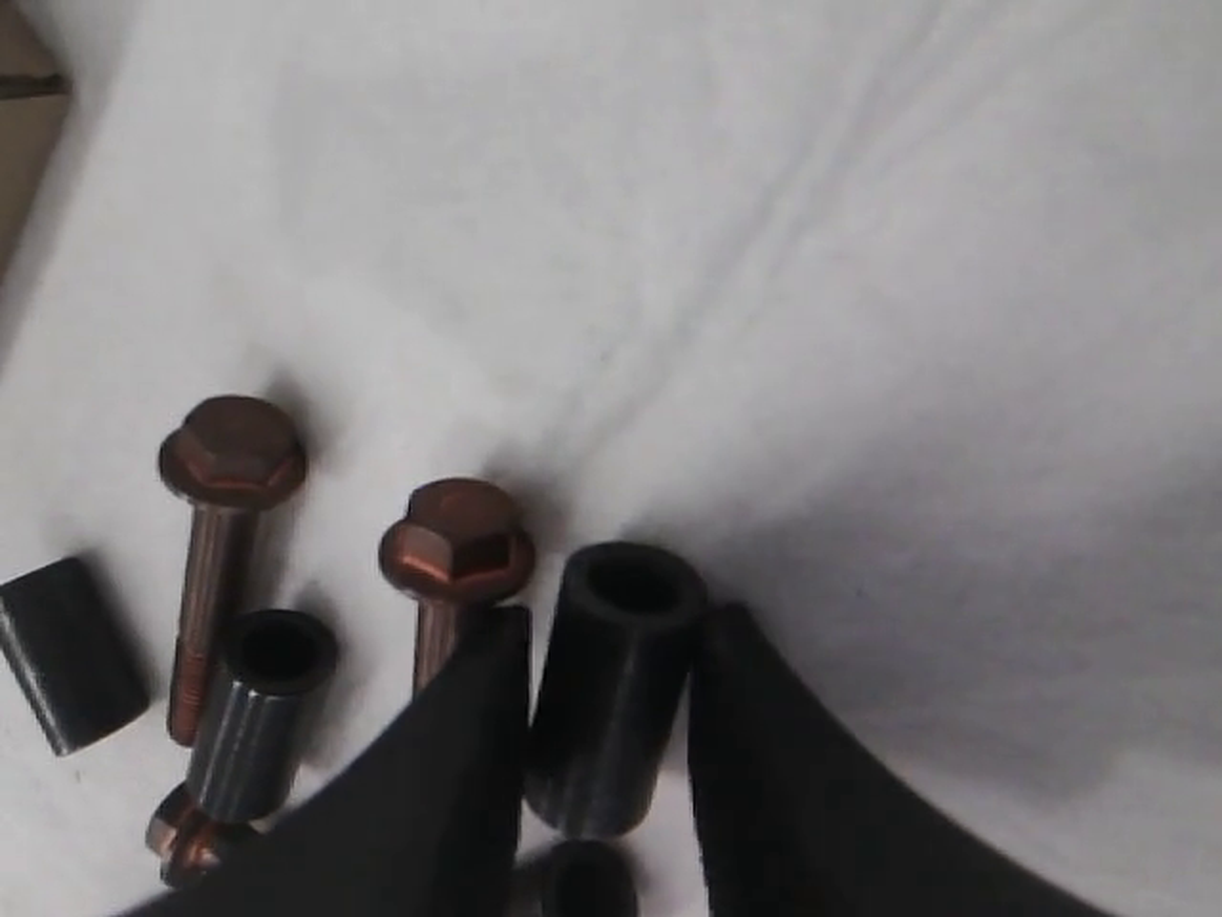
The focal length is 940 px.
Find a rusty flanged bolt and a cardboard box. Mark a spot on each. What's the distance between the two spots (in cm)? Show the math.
Rusty flanged bolt: pixel (461, 553), depth ≈ 11.7 cm
Cardboard box: pixel (31, 81), depth ≈ 14.3 cm
Gap in the image plane ≈ 9.7 cm
Depth gap = 14.3 - 11.7 = 2.6 cm
Total distance = √(gap in the image plane² + depth gap²) = √(9.7² + 2.6²) = 10.0 cm
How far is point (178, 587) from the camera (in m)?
0.172
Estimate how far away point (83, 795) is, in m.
0.208
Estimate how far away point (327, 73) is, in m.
0.129
